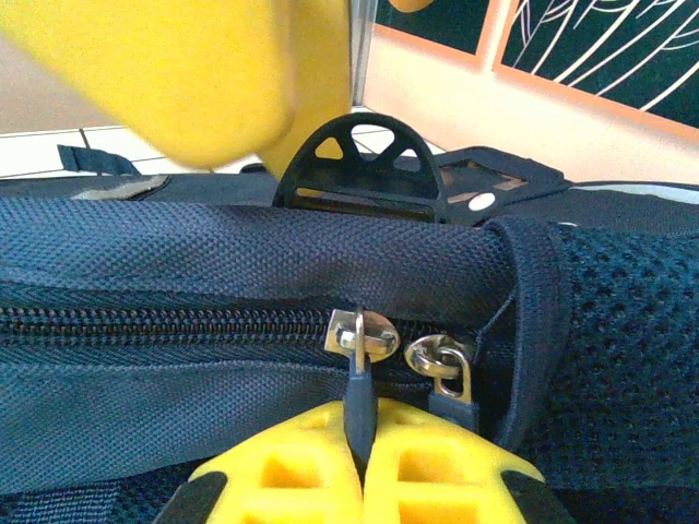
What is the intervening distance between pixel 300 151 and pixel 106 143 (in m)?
0.45

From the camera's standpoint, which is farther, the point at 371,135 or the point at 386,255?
the point at 371,135

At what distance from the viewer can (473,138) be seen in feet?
1.87

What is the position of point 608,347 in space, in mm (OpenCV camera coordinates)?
(52, 16, 85)

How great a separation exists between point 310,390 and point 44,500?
0.241 ft

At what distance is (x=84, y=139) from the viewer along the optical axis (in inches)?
18.57

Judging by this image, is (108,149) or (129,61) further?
(108,149)

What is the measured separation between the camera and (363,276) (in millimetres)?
83

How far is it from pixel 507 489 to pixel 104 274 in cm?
7.7

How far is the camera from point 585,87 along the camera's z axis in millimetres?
441

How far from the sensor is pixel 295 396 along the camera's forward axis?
0.09m

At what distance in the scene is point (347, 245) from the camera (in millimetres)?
82

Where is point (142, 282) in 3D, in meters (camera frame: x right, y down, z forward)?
(-0.039, 0.003, 0.082)

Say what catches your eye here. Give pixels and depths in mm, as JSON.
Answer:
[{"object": "student bag", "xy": [218, 246], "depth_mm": 82}]

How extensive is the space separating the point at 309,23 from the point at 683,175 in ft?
1.38

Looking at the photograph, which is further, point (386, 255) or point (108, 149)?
point (108, 149)

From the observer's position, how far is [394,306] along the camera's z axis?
0.280 feet

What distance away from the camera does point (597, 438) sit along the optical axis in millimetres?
92
